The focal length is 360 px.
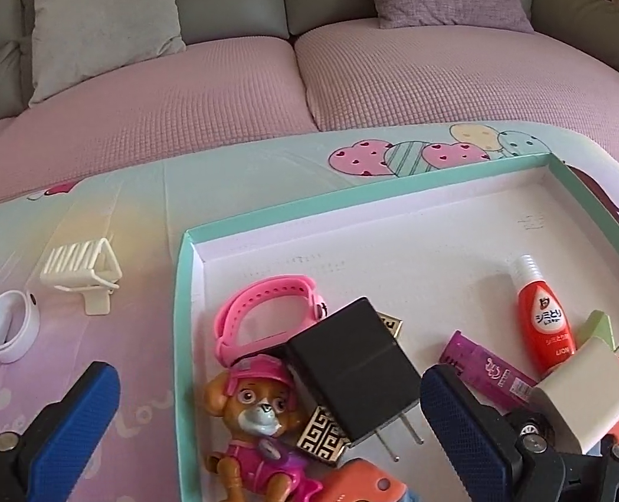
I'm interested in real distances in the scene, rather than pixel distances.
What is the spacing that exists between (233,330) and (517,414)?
15.4 centimetres

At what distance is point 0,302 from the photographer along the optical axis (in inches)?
7.97

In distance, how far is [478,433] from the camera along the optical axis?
74 millimetres

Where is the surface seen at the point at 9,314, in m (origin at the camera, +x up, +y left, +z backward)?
(-0.051, 0.238, -0.214)

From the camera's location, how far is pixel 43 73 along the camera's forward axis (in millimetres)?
587

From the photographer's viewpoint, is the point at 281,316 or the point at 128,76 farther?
the point at 128,76

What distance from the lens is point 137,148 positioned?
1.302ft

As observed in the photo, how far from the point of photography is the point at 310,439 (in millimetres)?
144

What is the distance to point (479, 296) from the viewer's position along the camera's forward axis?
0.651 ft

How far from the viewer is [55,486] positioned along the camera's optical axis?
5.5cm

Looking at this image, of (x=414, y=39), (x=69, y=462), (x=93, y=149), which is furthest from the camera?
(x=414, y=39)

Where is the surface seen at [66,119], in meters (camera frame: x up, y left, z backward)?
(0.233, 0.409, -0.492)

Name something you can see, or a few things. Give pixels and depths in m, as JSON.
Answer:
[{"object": "tray", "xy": [189, 314], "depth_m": 0.193}]

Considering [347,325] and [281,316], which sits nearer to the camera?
[347,325]

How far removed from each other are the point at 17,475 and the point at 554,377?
0.620 feet

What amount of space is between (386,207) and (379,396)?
0.143m

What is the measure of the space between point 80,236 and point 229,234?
0.155 m

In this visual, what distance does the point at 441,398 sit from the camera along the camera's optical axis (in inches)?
3.71
